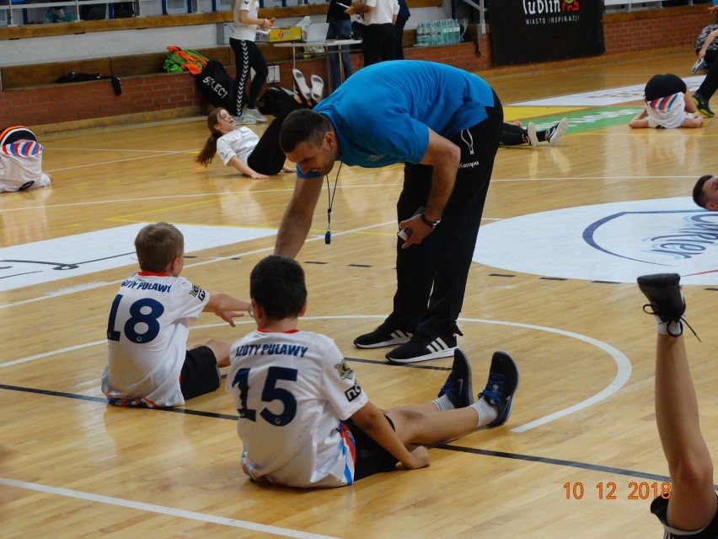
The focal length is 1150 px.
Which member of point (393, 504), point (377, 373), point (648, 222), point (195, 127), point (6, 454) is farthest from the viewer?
point (195, 127)

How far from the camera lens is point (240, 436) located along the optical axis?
3.75 metres

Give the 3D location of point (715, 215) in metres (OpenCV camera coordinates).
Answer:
(2.46, -0.37, 7.98)

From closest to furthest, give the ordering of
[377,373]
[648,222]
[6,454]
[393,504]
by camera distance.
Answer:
[393,504], [6,454], [377,373], [648,222]

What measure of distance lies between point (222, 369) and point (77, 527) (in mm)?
1817

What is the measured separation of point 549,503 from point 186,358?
1.92 meters

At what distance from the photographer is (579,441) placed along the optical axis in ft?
13.1

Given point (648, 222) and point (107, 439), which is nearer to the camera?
point (107, 439)

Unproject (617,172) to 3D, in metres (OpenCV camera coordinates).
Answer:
(2.31, -0.87, 10.30)

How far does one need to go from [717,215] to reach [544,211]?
131 centimetres

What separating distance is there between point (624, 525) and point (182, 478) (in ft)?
4.95

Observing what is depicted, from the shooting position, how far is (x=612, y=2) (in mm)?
24266

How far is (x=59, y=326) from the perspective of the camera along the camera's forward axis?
6285 mm

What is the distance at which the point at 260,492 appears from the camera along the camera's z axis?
376 cm

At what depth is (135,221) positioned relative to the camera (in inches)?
373

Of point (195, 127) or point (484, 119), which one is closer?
point (484, 119)

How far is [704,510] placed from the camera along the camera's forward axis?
92.4 inches

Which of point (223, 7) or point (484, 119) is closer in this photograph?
point (484, 119)

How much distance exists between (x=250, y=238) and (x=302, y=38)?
33.1 feet

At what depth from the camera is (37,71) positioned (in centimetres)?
1666

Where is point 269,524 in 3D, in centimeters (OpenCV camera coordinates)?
(-27, 77, 347)

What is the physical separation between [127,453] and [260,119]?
13.1 m

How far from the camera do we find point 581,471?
371 cm
